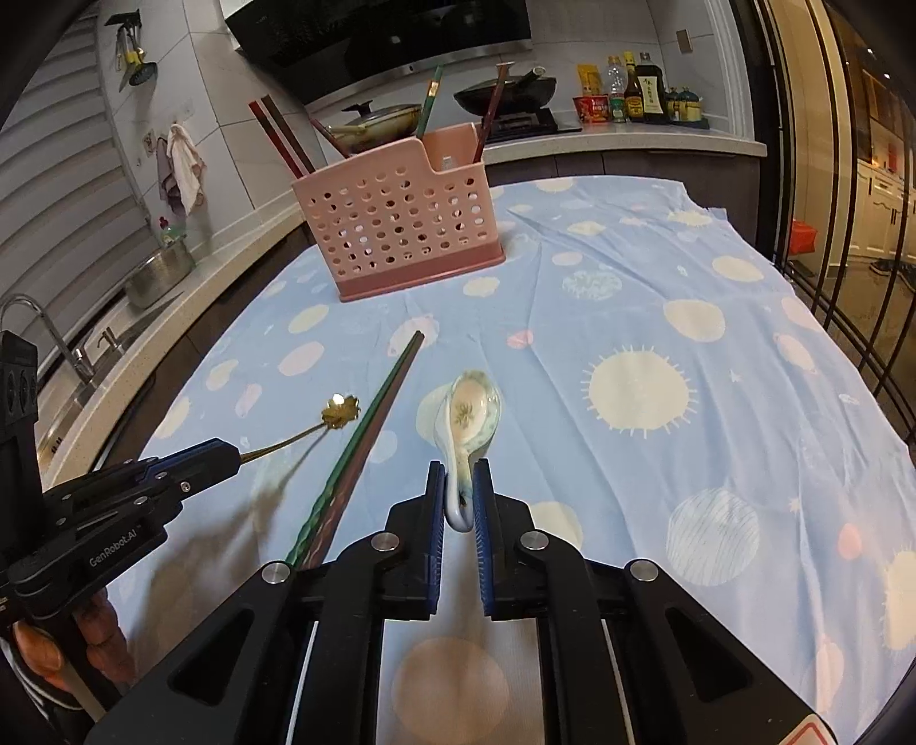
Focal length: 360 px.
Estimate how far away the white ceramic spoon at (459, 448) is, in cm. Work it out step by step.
Actual size ≈ 1.9 cm
Edge pixels: (436, 443), (484, 454)
Apparent size = sqrt((484 - 436)^2 + (454 - 443)^2) = 49 px
Distance from the camera = focal length * actual size / apparent size = 360 * 1.9 / 49 = 14.0 cm
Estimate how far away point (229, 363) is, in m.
0.345
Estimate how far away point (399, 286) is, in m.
0.347
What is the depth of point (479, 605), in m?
0.126
